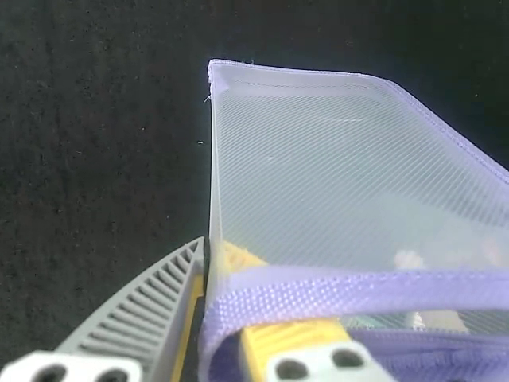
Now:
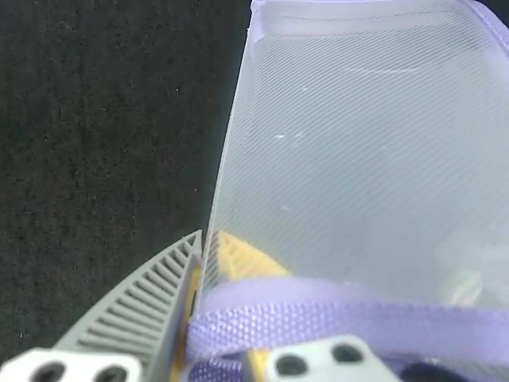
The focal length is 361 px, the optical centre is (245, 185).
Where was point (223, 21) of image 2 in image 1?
[178, 67]
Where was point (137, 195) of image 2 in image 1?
[116, 226]
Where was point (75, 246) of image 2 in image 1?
[62, 278]
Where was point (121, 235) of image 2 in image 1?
[103, 264]
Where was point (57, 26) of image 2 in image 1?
[35, 85]
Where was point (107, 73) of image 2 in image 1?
[81, 121]
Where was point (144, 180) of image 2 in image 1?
[120, 212]
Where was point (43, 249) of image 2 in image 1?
[33, 283]
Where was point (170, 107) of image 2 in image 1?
[139, 145]
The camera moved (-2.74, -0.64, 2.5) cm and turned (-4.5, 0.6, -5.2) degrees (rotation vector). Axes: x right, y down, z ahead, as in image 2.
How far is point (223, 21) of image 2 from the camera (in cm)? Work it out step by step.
Same point in image 1: (178, 67)
Lens distortion: small
Without the rotation = (178, 67) rotated by (4.5, -0.6, 5.2) degrees = (185, 28)
Parallax in x = 185 − 223 = -38 px
Pixels from centre = 185 − 245 = -60 px
Depth = (focal length × move right − pixels from centre × move ahead) ÷ parallax = (361 × (-2.74) − (-60) × 2.5) ÷ (-38) = (-989.14 − (-150)) ÷ (-38) = -839.14 ÷ (-38) = 22.1 cm
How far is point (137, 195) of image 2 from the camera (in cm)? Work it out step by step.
Same point in image 1: (116, 226)
Lens distortion: small
Without the rotation = (116, 226) rotated by (4.5, -0.6, 5.2) degrees = (110, 186)
Parallax in x = 110 − 137 = -27 px
Pixels from centre = 110 − 245 = -135 px
Depth = (focal length × move right − pixels from centre × move ahead) ÷ parallax = (361 × (-2.74) − (-135) × 2.5) ÷ (-27) = (-989.14 − (-337.5)) ÷ (-27) = -651.64 ÷ (-27) = 24.1 cm
